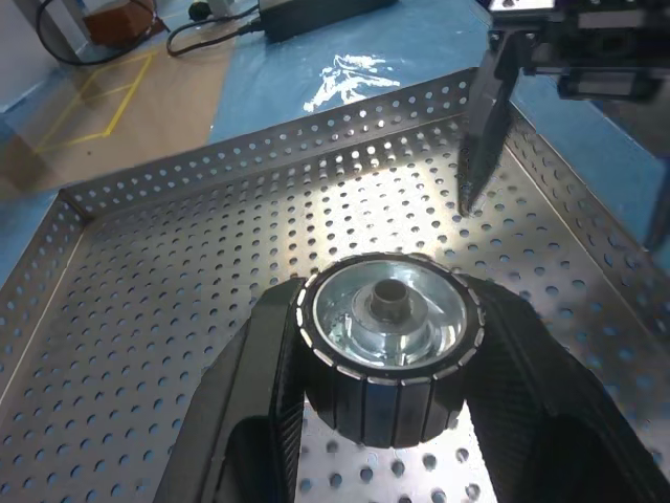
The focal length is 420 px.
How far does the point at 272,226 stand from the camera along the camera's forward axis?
308 mm

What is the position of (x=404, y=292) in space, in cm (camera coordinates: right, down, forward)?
(1.4, 0.7, 8.1)

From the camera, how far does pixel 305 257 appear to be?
0.913ft

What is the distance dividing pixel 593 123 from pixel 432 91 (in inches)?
4.64

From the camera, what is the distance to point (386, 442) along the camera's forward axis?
80mm

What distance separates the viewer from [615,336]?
0.19 meters

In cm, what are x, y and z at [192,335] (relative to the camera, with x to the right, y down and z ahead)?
(-9.0, 5.1, 25.9)

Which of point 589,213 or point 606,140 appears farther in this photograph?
point 606,140

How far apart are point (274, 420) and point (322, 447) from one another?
0.474 ft

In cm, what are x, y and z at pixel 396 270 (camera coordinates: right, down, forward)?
(1.4, 0.4, 9.3)

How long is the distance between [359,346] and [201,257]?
0.825 ft

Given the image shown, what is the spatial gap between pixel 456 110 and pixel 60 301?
345mm

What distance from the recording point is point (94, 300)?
0.998ft

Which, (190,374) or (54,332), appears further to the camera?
(54,332)

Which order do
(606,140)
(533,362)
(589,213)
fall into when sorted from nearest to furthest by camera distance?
(533,362), (589,213), (606,140)

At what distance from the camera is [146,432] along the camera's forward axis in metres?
0.22

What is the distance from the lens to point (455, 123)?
0.33m

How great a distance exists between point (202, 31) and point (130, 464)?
66.9 centimetres

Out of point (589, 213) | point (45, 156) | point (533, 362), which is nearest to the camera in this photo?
point (533, 362)

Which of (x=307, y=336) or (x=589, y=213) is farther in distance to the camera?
(x=589, y=213)

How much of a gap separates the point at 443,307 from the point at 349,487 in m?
0.13

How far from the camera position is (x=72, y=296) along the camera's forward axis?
12.44 inches

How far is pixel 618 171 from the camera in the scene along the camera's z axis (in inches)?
10.31
